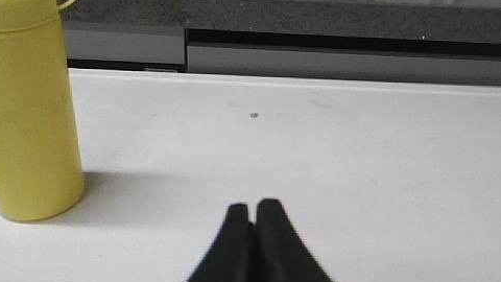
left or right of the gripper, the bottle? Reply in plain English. My answer: left.
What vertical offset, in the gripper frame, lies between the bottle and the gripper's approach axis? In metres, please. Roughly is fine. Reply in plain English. That's 0.01 m up, gripper frame.
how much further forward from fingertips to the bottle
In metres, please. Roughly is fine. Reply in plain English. Roughly 0.19 m ahead of the tips.
